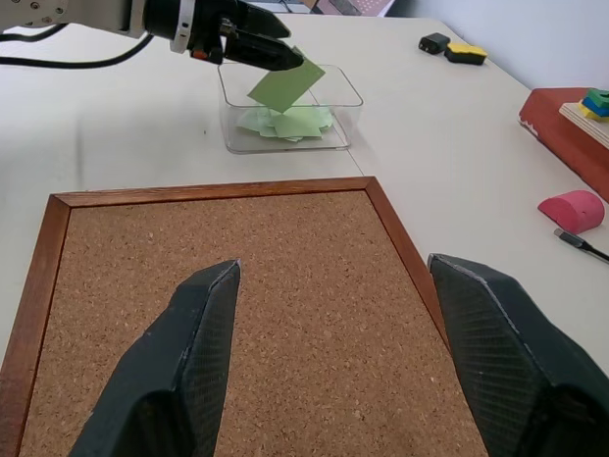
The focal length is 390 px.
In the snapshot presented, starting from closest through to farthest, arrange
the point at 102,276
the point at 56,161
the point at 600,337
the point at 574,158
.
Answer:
the point at 102,276
the point at 600,337
the point at 56,161
the point at 574,158

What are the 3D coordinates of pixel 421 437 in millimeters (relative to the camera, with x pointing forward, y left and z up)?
(225, -68, -123)

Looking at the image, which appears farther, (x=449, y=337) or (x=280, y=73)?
(x=280, y=73)

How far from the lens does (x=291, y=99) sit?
1.380 ft

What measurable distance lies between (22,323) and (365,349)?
0.219m

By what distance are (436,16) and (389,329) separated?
0.790m

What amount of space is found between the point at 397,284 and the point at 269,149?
0.201 m

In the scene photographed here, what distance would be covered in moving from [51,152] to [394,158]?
0.352 meters

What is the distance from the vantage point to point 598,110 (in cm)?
43.5

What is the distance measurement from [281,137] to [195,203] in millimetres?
140

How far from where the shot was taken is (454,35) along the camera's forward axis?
0.764 metres

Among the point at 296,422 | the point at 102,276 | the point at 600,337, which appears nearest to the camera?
the point at 296,422

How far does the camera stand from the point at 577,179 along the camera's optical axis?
0.467 meters

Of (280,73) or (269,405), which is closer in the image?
(269,405)

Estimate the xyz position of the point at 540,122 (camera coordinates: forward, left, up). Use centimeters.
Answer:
(51.1, -31.3, 14.1)

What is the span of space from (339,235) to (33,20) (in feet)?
0.939

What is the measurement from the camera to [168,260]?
0.284 metres

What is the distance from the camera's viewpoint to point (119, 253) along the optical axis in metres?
0.282

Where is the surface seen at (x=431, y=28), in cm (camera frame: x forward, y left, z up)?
(77.3, -25.5, 40.1)

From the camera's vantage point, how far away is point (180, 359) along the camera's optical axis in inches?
2.39

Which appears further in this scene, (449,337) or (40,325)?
(40,325)

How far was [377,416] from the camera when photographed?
230 millimetres

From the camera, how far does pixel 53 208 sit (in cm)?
30.2
